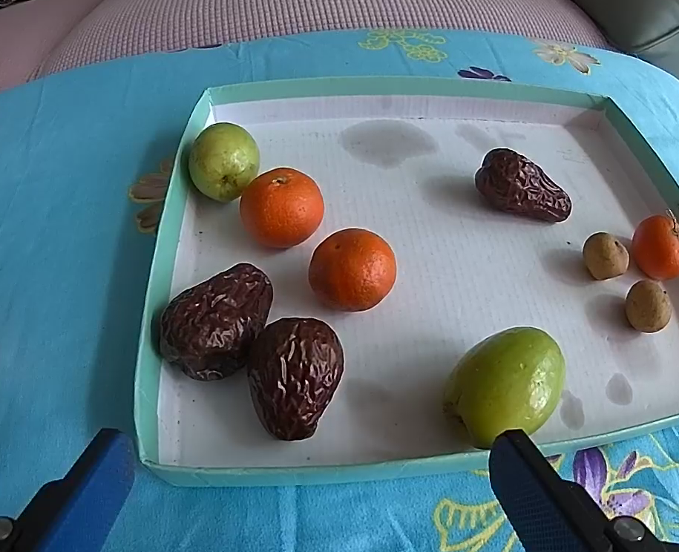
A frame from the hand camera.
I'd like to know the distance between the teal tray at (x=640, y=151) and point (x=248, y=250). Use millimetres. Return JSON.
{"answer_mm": 269}
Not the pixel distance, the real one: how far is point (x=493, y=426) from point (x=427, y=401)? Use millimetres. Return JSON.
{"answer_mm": 38}
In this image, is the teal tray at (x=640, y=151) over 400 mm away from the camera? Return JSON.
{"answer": false}
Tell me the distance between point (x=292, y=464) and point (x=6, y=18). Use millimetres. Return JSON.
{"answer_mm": 867}
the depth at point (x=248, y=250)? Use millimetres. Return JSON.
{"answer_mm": 220}
